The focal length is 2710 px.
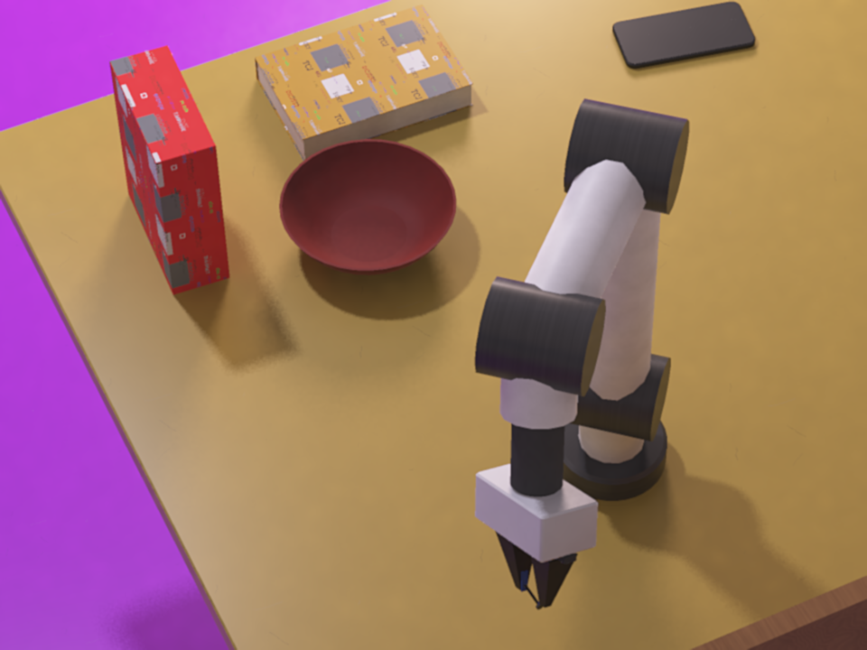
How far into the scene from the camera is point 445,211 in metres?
2.85

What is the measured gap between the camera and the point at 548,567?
2.29 m

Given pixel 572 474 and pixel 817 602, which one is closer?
pixel 817 602

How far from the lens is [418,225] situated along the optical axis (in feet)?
9.44

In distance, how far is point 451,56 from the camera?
3.00 metres

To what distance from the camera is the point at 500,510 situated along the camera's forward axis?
2.31 metres

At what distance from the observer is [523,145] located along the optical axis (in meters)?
2.96

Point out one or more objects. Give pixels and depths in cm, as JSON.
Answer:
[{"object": "box", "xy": [171, 169], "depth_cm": 268.6}, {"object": "book", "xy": [364, 80], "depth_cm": 297.7}]

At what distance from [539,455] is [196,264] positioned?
655mm

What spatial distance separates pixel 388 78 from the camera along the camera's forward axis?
2979 millimetres

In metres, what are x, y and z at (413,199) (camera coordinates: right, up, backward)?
(-0.022, 0.135, -2.892)

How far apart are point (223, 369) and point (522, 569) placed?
534mm

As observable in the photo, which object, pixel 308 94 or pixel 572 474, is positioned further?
pixel 308 94

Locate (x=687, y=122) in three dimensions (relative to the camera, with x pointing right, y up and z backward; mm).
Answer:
(218, 174, -2318)

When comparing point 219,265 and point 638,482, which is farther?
point 219,265

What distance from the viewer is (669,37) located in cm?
305.3

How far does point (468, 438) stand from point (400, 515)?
0.381ft

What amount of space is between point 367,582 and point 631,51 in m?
0.77
